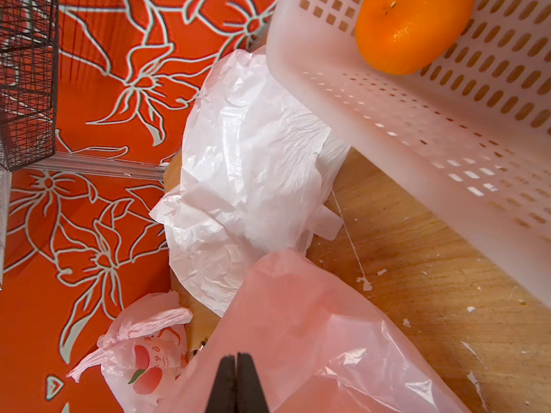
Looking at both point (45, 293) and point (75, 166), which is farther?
point (75, 166)

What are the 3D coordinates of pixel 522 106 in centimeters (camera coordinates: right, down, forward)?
(15.8, -6.0, 20.8)

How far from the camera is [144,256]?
741 mm

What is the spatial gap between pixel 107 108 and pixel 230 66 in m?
0.332

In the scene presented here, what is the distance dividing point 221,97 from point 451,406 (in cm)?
39.9

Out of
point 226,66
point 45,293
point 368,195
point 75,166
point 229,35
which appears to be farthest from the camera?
point 75,166

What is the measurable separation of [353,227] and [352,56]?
0.152 metres

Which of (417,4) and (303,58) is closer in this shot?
(417,4)

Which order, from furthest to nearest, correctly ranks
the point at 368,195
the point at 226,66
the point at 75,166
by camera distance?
1. the point at 75,166
2. the point at 226,66
3. the point at 368,195

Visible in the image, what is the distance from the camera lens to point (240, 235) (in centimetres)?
45.7

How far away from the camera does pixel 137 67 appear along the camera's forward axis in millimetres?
485

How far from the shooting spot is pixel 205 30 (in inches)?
17.81

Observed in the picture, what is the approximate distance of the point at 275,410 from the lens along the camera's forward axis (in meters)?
0.182

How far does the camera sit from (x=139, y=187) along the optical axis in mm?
793

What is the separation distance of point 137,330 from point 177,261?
0.500ft

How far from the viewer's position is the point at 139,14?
1.321 feet

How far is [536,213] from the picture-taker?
14.2cm

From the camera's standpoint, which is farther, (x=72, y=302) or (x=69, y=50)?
(x=72, y=302)

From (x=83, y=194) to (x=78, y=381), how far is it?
1.371ft

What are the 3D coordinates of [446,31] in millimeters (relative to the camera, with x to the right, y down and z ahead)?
(116, -113, 215)

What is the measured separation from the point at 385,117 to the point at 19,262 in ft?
2.498

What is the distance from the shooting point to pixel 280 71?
9.50 inches

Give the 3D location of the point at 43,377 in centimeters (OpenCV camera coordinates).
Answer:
(-49.0, 33.8, 53.1)
